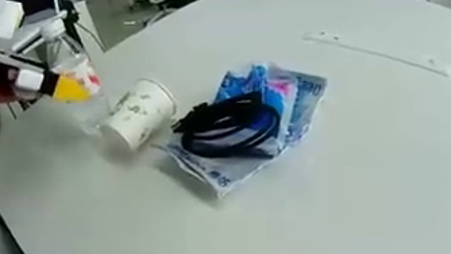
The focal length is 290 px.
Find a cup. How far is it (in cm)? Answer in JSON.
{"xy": [146, 107], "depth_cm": 33.1}
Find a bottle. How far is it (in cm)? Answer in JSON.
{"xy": [68, 60], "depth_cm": 32.3}
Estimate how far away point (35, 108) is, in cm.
54.6
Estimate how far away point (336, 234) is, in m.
0.22
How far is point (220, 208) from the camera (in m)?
0.27
